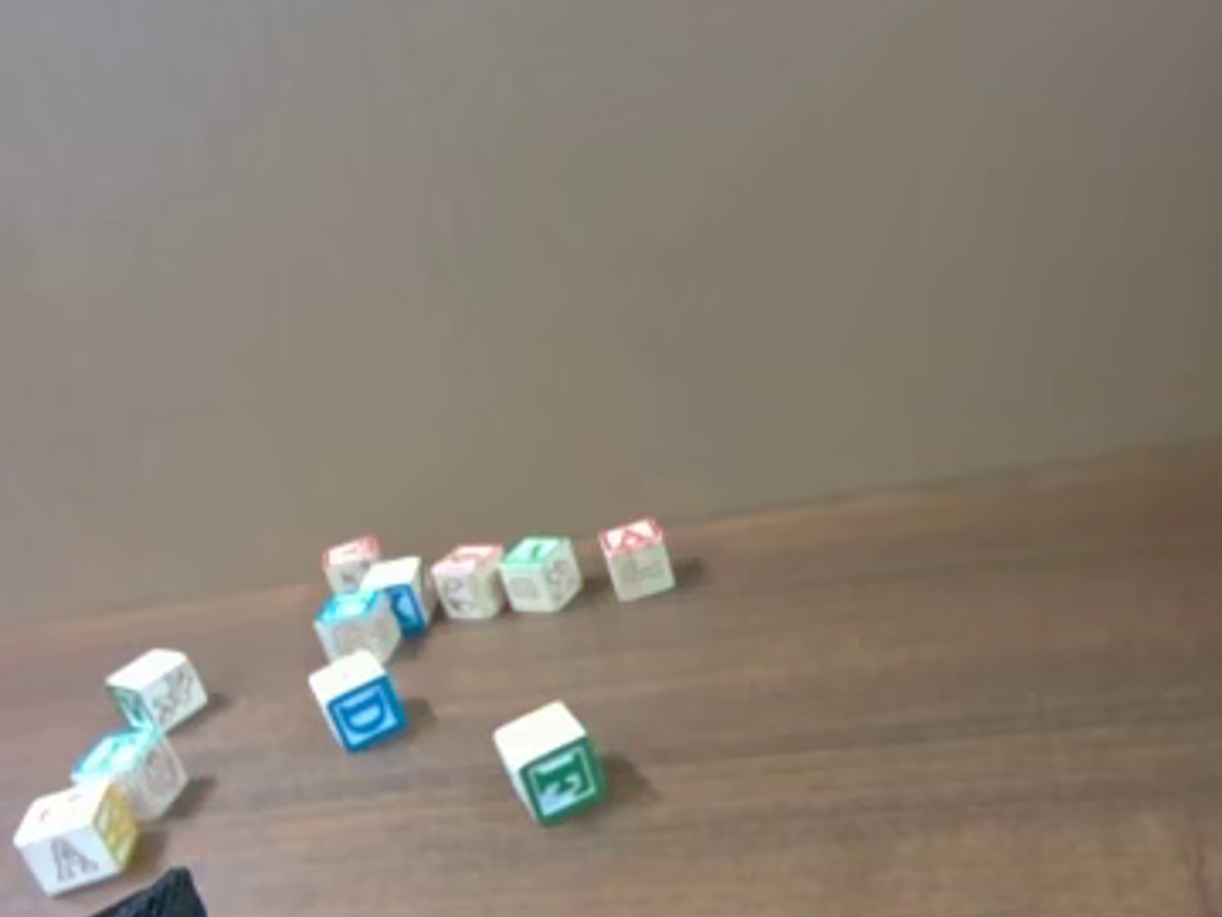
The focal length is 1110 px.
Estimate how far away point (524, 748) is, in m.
0.418
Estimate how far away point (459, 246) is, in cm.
59.2
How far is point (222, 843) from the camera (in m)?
0.454
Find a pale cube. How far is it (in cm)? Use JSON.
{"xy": [157, 691], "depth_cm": 54.9}
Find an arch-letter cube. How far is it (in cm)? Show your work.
Pixel: (76, 833)
Opposite edges: (60, 791), (90, 881)
Span in the image = √((90 − 60)² + (881 − 791)²) = 95 px
Actual span ≈ 3.9 cm
Depth = focal length × actual span / span in the image = 1110 × 3.9 / 95 = 45.6 cm
